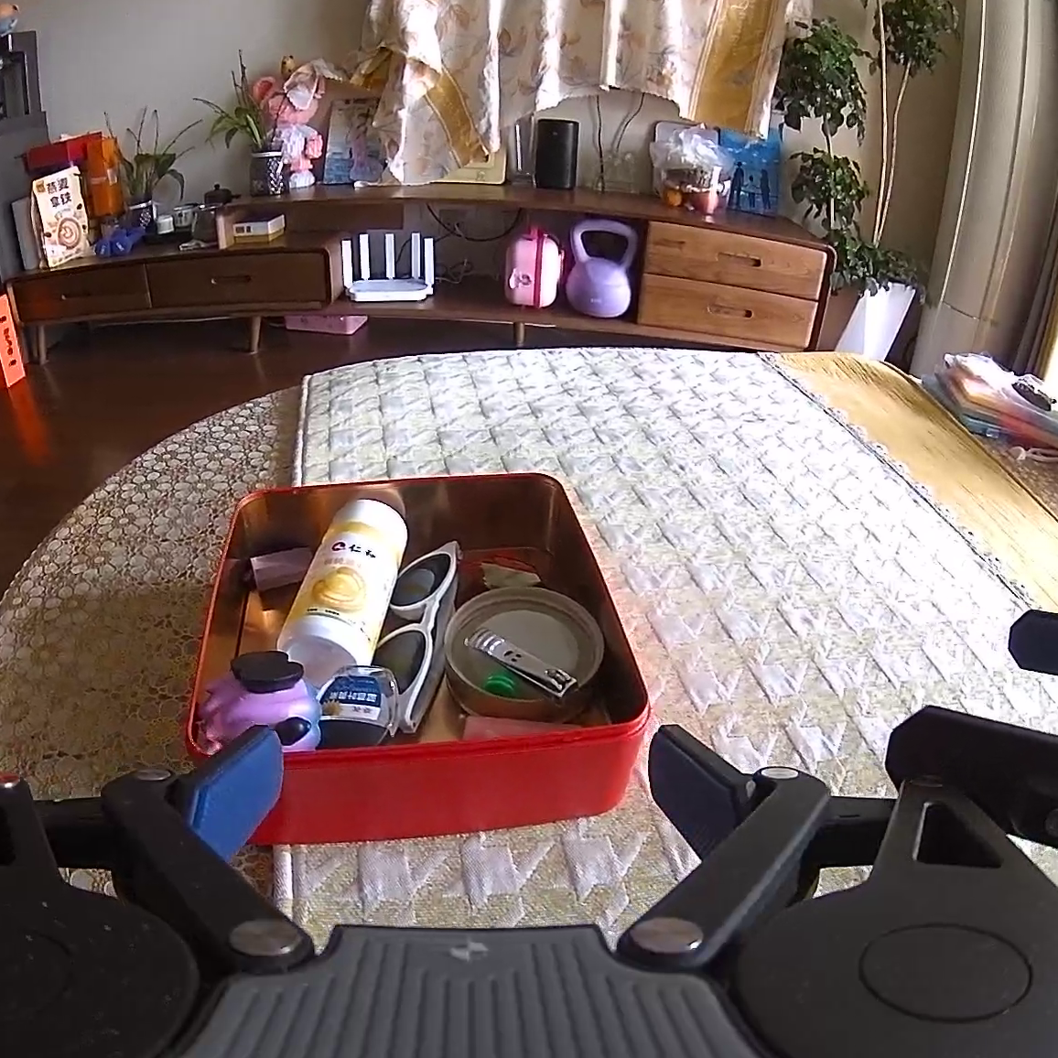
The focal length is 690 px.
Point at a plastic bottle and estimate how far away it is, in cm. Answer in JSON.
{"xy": [334, 620], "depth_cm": 30.8}
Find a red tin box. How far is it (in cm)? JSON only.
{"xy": [426, 785], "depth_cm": 25.3}
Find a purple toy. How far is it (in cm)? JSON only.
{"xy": [263, 690], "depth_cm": 25.6}
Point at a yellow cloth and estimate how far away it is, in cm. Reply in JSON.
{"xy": [466, 46], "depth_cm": 145.4}
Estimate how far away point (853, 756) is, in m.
0.30
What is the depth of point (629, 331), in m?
1.73
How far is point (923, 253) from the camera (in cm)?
153.1
